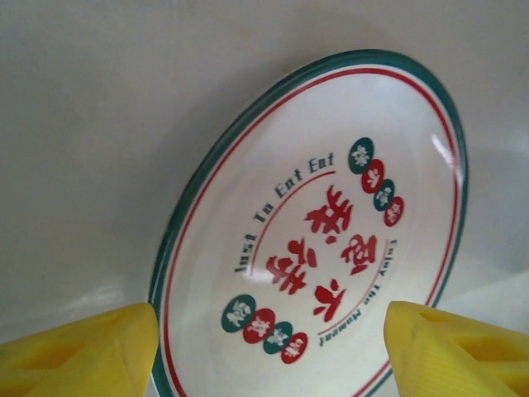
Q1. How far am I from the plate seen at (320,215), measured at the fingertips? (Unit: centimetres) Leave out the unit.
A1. 5.8

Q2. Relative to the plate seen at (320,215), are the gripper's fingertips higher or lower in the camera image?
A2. lower

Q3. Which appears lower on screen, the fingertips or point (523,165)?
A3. the fingertips

